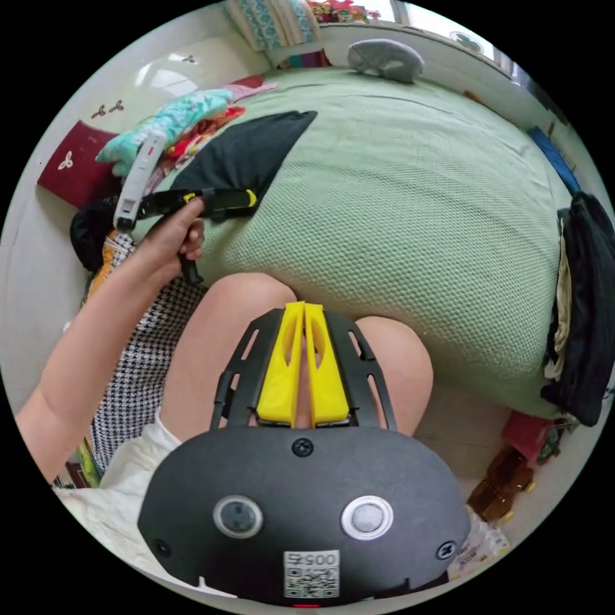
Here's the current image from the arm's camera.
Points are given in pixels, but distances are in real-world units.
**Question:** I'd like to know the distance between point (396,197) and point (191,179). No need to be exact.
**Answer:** Approx. 45 cm

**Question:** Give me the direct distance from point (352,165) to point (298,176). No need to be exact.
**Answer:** Approx. 10 cm

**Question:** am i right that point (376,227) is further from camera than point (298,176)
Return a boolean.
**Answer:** False

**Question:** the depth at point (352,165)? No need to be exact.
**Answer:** Approx. 26 cm

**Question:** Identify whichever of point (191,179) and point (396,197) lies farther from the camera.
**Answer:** Point (191,179)

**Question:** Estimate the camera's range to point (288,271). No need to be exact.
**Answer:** Approx. 27 cm

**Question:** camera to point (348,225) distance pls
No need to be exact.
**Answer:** Approx. 24 cm

